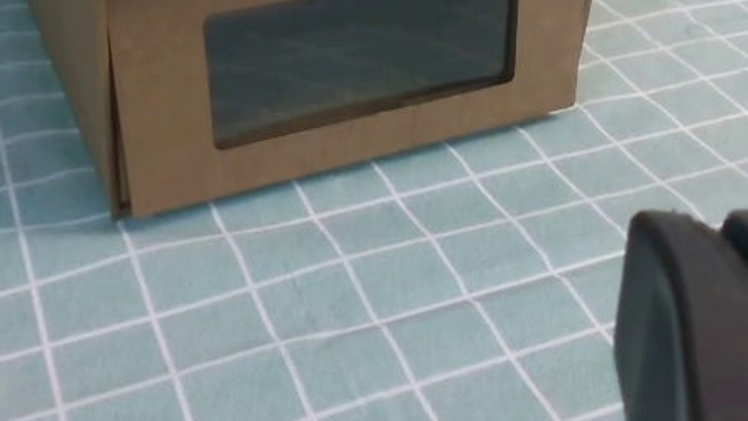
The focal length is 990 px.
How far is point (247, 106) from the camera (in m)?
0.499
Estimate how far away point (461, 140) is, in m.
0.564
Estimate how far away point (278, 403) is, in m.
0.409
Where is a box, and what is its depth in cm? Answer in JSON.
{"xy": [234, 69], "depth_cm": 48.5}
